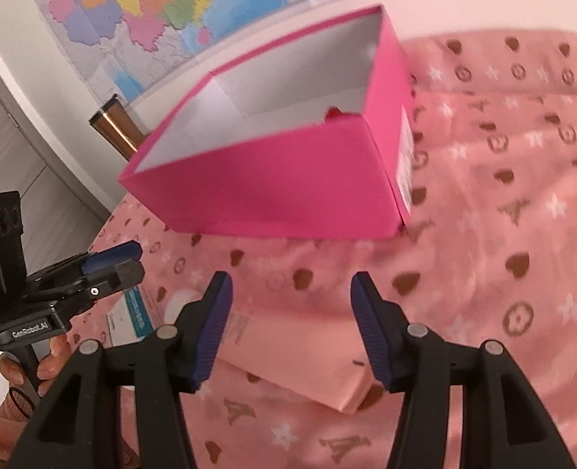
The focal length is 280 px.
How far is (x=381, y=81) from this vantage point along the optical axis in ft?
0.457

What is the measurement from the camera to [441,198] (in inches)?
7.29

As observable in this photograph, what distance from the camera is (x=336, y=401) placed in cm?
13.3

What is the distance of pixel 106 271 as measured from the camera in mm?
156

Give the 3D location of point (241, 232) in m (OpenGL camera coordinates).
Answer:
(-0.045, 0.002, -0.266)

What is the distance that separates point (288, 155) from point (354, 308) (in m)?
0.089

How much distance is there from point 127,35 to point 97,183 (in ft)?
3.685

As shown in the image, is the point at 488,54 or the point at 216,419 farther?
the point at 488,54

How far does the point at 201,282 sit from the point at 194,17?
1.352ft

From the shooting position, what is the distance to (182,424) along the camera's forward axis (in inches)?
1.94

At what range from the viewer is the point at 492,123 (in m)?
0.196

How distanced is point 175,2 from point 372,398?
1.837 ft

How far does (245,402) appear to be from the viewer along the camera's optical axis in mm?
163

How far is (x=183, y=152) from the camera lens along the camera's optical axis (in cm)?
35.2

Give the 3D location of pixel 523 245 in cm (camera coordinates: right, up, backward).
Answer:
(15.1, -1.2, -12.9)

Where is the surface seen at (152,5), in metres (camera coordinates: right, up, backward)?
(-0.248, 0.400, -0.317)

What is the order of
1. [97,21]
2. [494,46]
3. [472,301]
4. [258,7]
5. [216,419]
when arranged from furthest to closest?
[97,21], [258,7], [494,46], [216,419], [472,301]

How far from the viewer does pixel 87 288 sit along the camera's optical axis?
14.3 cm

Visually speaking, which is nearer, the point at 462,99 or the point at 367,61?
the point at 462,99

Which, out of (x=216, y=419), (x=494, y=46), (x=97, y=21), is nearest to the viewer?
(x=216, y=419)

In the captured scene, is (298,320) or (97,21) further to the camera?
(97,21)

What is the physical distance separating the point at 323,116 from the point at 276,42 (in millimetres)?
123

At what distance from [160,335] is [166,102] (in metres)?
0.611
